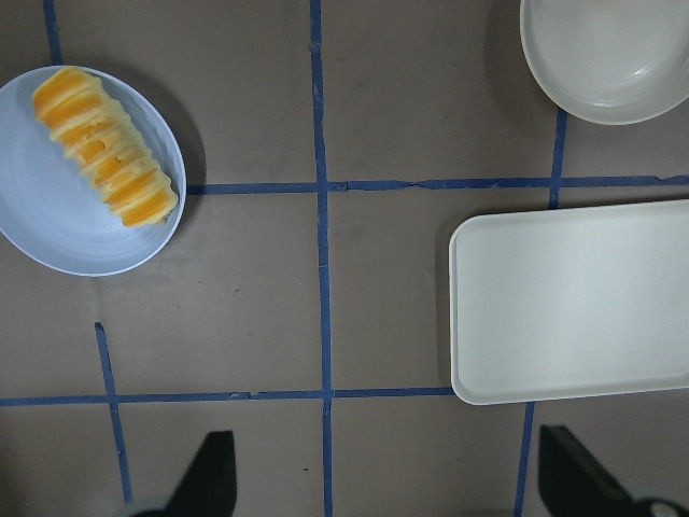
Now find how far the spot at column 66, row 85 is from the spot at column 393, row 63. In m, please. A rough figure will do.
Looks like 0.29m.
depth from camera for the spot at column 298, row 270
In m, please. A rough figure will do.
The camera is 0.53m from the spot at column 298, row 270.
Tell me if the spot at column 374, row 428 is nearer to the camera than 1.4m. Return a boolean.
True
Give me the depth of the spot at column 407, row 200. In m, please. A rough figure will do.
That's 0.51m.
